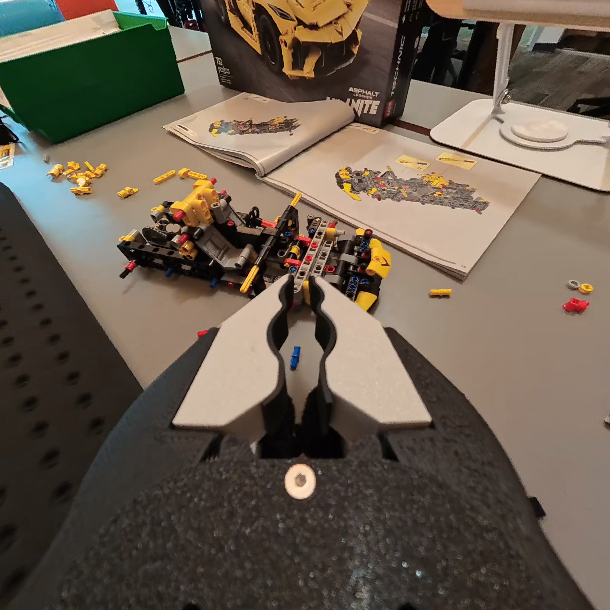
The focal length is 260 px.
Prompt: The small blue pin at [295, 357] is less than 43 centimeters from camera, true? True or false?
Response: True.

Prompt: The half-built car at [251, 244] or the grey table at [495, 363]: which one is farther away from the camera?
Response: The half-built car.

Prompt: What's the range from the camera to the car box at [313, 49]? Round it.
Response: About 37 centimeters.

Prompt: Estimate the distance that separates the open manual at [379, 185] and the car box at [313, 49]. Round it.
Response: About 25 centimeters.

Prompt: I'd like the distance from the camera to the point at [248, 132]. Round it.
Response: About 39 centimeters.

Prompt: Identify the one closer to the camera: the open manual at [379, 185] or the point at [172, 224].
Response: The point at [172, 224].

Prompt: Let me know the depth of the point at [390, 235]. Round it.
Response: About 25 centimeters.

